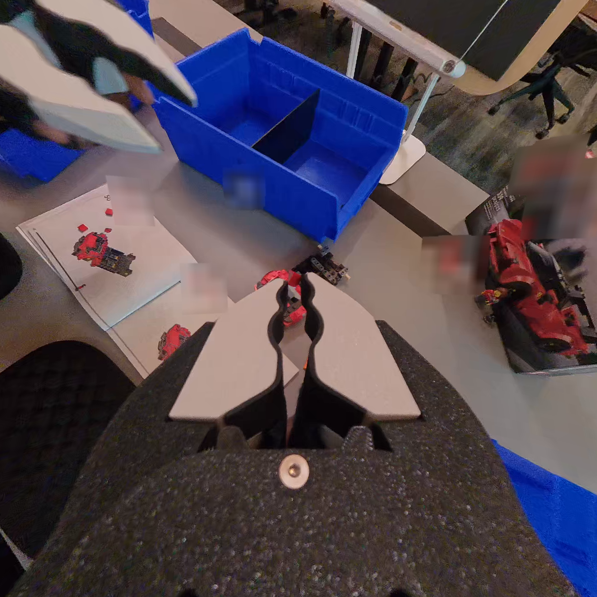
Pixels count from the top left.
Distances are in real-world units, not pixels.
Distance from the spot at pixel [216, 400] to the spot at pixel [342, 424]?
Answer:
Approximately 35 mm
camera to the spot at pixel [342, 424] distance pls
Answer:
Approximately 69 mm
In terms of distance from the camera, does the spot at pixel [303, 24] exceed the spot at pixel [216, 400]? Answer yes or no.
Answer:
Yes
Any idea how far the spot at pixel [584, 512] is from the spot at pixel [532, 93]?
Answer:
Approximately 2846 mm
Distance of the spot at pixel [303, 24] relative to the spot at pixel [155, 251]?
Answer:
Approximately 2763 mm
